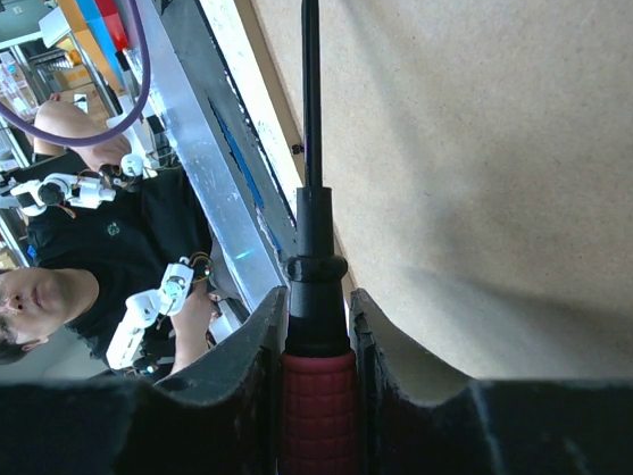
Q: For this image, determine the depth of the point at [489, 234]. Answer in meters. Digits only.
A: 0.104
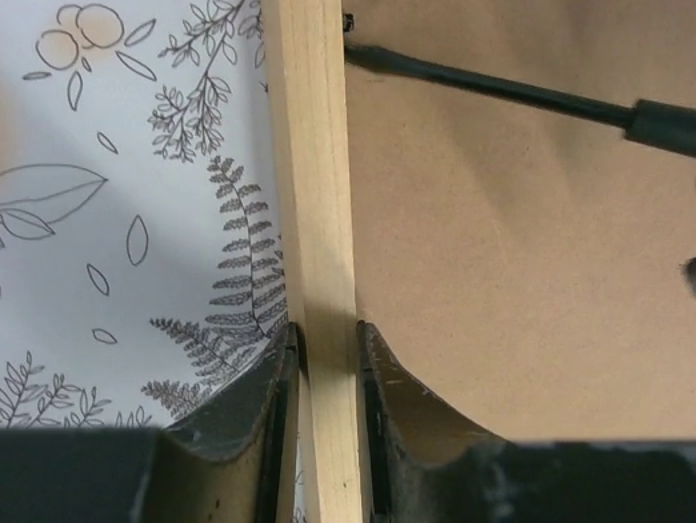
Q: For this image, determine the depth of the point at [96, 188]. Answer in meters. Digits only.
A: 0.123
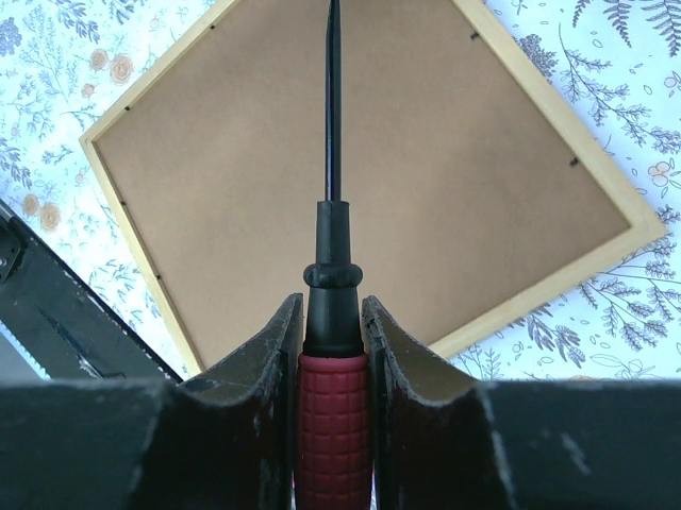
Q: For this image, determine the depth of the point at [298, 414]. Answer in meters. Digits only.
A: 0.109
